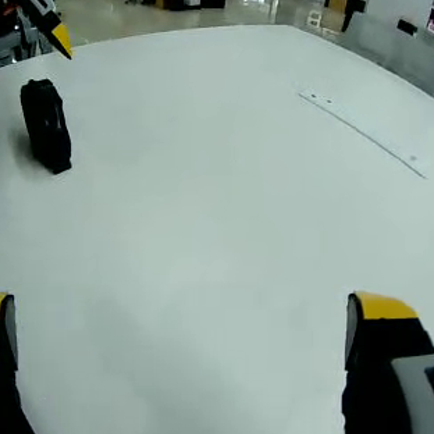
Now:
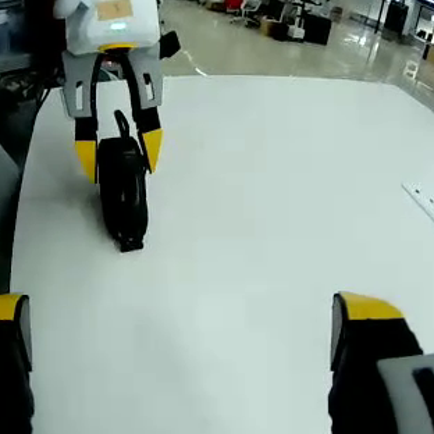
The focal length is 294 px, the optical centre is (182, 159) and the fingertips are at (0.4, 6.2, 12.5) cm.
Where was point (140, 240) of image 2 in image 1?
[67, 162]
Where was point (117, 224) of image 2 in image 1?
[45, 151]
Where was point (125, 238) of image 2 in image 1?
[55, 163]
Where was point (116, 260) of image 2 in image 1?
[49, 183]
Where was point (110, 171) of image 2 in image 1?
[32, 105]
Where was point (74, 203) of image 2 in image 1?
[7, 148]
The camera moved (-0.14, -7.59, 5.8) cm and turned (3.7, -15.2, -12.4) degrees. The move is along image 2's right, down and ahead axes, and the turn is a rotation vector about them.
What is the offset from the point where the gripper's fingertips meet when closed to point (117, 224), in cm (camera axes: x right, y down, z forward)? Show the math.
In image 1: (45, 151)
Lens distortion: too large to triangulate
Estimated depth ≈ 28.0 cm
Right of the camera ≈ -6.4 cm
Down from the camera ≈ 6.4 cm
From the fingertips = (right, down, depth) − fingertips = (-6.4, 6.4, 28.0) − (0.4, 6.2, 12.5) = (-6.8, 0.2, 15.5) cm
Between the fingers? no
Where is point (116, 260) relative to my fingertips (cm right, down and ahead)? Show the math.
In image 1: (49, 183)
Lens distortion: too large to triangulate
Estimated depth ≈ 27.2 cm
Right of the camera ≈ -6.5 cm
Down from the camera ≈ 9.9 cm
From the fingertips = (right, down, depth) − fingertips = (-6.5, 9.9, 27.2) − (0.4, 6.2, 12.5) = (-6.9, 3.7, 14.7) cm
Between the fingers? no
